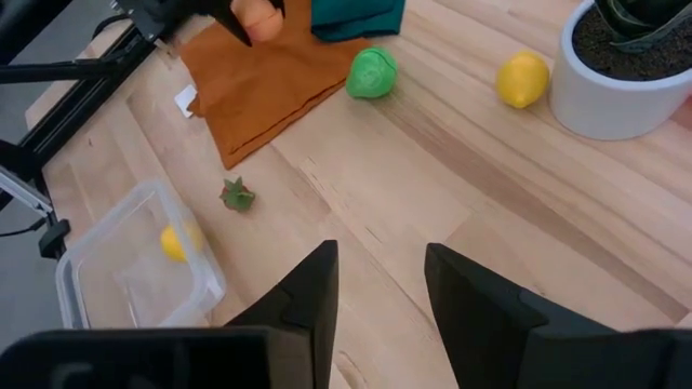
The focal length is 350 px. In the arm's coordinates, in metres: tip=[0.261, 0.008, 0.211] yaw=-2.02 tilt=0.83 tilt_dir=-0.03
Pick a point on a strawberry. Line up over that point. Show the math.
Strawberry: at (236, 196)
Where the gripper would land: (463, 309)
Offset right in the image ~ -0.225 m
Offset up in the image ~ 0.126 m
Image right, in the arm's axes = (cos(yaw), sin(yaw)) = (cos(-2.02), sin(-2.02)) = (-0.434, -0.901)
Image up, in the arm's axes = (-sin(yaw), cos(yaw)) = (0.901, -0.434)
Move = offset right * image right + offset up * image up = -0.225 * (-0.434, -0.901) + 0.126 * (0.901, -0.434) = (0.211, 0.148) m
New position = tip + move = (0.261, 0.008) + (0.211, 0.148) = (0.472, 0.156) m
Length of the move = sqrt(0.211**2 + 0.148**2) = 0.258 m
Lined up before the move (within 0.02 m)? 0.258 >= 0.02, so no
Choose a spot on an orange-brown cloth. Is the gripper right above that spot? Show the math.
Orange-brown cloth: at (263, 82)
Where the gripper would land: (463, 309)
Offset right in the image ~ -0.215 m
Offset up in the image ~ 0.292 m
Image right, in the arm's axes = (cos(yaw), sin(yaw)) = (cos(-2.02), sin(-2.02)) = (-0.434, -0.901)
Image up, in the arm's axes = (-sin(yaw), cos(yaw)) = (0.901, -0.434)
Move = offset right * image right + offset up * image up = -0.215 * (-0.434, -0.901) + 0.292 * (0.901, -0.434) = (0.356, 0.067) m
New position = tip + move = (0.261, 0.008) + (0.356, 0.067) = (0.617, 0.075) m
Length of the move = sqrt(0.356**2 + 0.067**2) = 0.362 m
Lined up (within 0.02 m)? 0.362 >= 0.02, so no
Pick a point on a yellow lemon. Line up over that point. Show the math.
Yellow lemon: at (522, 77)
Where the gripper would land: (463, 309)
Offset right in the image ~ 0.078 m
Offset up in the image ~ 0.186 m
Image right, in the arm's axes = (cos(yaw), sin(yaw)) = (cos(-2.02), sin(-2.02)) = (-0.434, -0.901)
Image up, in the arm's axes = (-sin(yaw), cos(yaw)) = (0.901, -0.434)
Move = offset right * image right + offset up * image up = 0.078 * (-0.434, -0.901) + 0.186 * (0.901, -0.434) = (0.134, -0.151) m
New position = tip + move = (0.261, 0.008) + (0.134, -0.151) = (0.395, -0.143) m
Length of the move = sqrt(0.134**2 + (-0.151)**2) = 0.202 m
Lined up before the move (within 0.02 m)? 0.202 >= 0.02, so no
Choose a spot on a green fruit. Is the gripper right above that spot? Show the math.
Green fruit: at (371, 80)
Where the gripper would land: (463, 309)
Offset right in the image ~ -0.059 m
Offset up in the image ~ 0.226 m
Image right, in the arm's axes = (cos(yaw), sin(yaw)) = (cos(-2.02), sin(-2.02)) = (-0.434, -0.901)
Image up, in the arm's axes = (-sin(yaw), cos(yaw)) = (0.901, -0.434)
Move = offset right * image right + offset up * image up = -0.059 * (-0.434, -0.901) + 0.226 * (0.901, -0.434) = (0.229, -0.045) m
New position = tip + move = (0.261, 0.008) + (0.229, -0.045) = (0.490, -0.037) m
Length of the move = sqrt(0.229**2 + (-0.045)**2) = 0.233 m
Lined up (within 0.02 m)? 0.233 >= 0.02, so no
